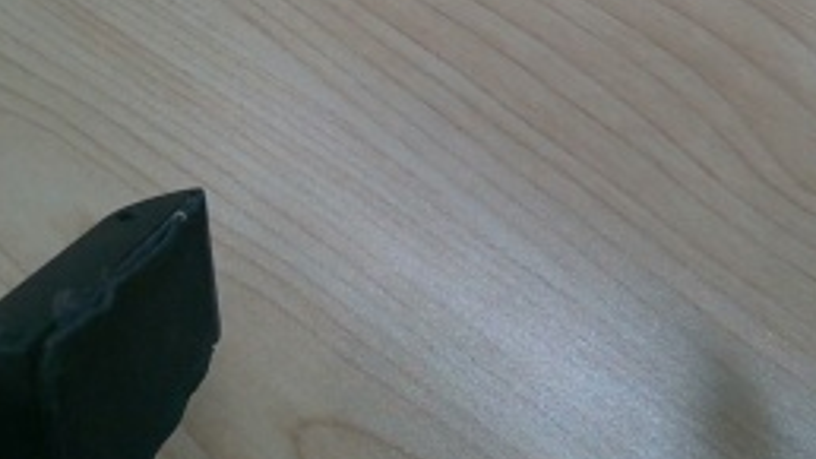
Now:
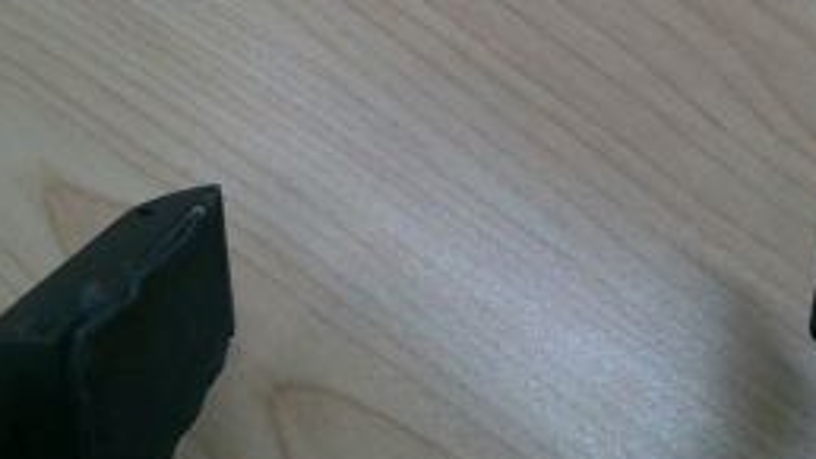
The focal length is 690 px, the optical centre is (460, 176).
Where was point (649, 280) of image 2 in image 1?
[649, 321]
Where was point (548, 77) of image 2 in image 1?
[553, 128]
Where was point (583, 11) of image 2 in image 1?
[585, 65]
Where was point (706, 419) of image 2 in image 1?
[703, 453]
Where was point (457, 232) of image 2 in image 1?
[468, 276]
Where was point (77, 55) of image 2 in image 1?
[110, 105]
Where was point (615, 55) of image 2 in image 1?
[615, 107]
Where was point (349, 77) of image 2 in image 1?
[366, 128]
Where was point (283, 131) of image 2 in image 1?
[304, 179]
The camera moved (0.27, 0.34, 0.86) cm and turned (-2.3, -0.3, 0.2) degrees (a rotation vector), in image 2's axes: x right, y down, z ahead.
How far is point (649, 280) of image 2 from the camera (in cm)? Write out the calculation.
Same point in image 1: (649, 321)
Lens distortion: small
With the camera's turn undone = (649, 321) rotated by (2.3, 0.3, -0.2) degrees = (652, 292)
Disparity in y = 292 - 280 = 12 px
Pixels from centre = 292 - 176 = 116 px
Depth = (focal length * move down - pixels from centre * move ahead) / disparity = (690 * 0.34 - 116 * 0.86) / 12 = (234.6 - 99.76) / 12 = 134.84 / 12 = 11.2 cm
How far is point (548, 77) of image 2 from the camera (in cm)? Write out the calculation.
Same point in image 1: (553, 128)
Lens distortion: small
With the camera's turn undone = (553, 128) rotated by (2.3, 0.3, -0.2) degrees = (557, 100)
Disparity in y = 100 - 77 = 23 px
Pixels from centre = 100 - 176 = -76 px
Depth = (focal length * move down - pixels from centre * move ahead) / disparity = (690 * 0.34 - (-76) * 0.86) / 23 = (234.6 - (-65.36)) / 23 = 299.96 / 23 = 13.0 cm
